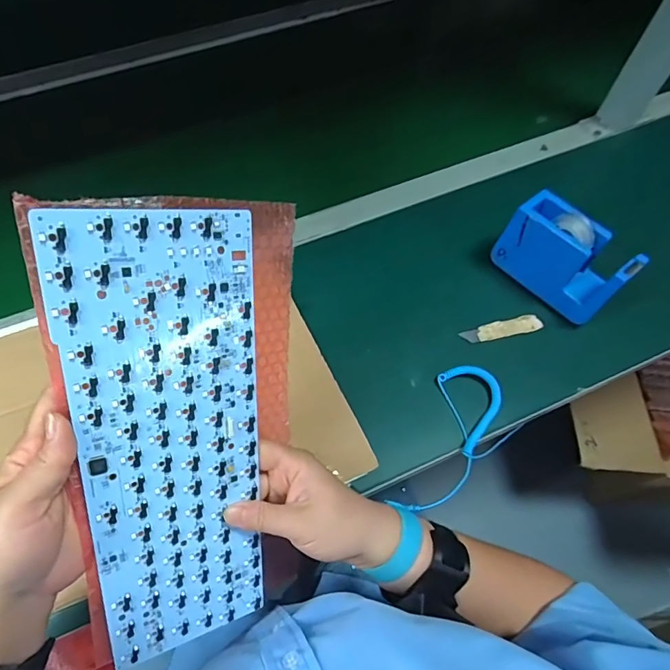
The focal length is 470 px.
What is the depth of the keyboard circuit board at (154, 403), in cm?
31.0
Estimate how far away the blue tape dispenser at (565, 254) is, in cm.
50.5
